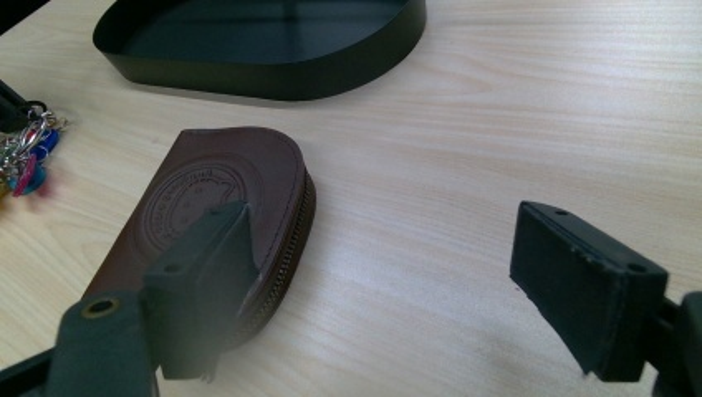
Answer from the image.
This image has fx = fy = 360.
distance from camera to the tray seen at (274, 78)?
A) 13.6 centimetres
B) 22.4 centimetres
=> B
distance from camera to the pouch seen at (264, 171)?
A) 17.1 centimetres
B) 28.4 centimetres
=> A
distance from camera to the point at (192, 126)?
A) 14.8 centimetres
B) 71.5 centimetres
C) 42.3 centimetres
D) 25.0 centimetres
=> D
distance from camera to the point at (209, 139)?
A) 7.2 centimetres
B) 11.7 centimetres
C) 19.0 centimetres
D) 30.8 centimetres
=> C
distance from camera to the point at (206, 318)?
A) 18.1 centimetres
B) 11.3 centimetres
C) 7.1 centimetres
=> C
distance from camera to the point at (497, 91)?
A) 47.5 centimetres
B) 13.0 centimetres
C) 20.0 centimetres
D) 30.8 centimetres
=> C
